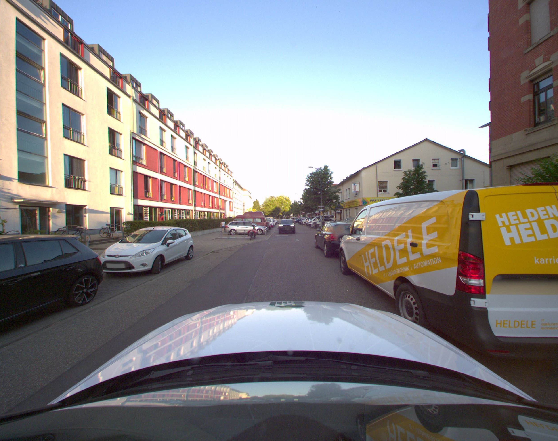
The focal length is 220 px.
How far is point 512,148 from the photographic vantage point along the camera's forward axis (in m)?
10.4

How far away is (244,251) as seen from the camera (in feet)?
36.6

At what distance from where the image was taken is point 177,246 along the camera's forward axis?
27.6 ft

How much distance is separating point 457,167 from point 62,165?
138 feet

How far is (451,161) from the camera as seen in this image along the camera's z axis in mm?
29146

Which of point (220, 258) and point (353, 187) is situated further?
point (353, 187)

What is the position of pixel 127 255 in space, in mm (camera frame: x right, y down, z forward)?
(-4507, 1036, 6576)

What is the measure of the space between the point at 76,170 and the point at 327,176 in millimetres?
27280

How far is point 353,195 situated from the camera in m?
33.7

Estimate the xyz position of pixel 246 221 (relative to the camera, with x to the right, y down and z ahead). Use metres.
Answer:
(-3.46, 0.09, 22.72)

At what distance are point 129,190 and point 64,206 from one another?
6659mm

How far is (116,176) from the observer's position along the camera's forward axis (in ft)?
67.5

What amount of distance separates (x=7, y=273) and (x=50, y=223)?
15866mm

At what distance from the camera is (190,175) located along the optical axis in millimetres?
36358

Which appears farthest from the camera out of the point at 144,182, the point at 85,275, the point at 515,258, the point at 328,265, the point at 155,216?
the point at 155,216

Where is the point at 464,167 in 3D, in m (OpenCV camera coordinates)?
(25.14, -7.10, 28.69)

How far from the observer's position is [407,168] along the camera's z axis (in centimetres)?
2932

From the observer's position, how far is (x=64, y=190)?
51.4 ft

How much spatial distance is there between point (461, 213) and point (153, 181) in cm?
2992

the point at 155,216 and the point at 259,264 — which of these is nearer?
the point at 259,264

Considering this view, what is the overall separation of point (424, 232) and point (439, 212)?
31cm

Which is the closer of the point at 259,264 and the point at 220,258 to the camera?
the point at 259,264

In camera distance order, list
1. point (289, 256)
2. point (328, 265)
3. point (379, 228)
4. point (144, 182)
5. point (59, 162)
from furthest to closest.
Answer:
point (144, 182)
point (59, 162)
point (289, 256)
point (328, 265)
point (379, 228)
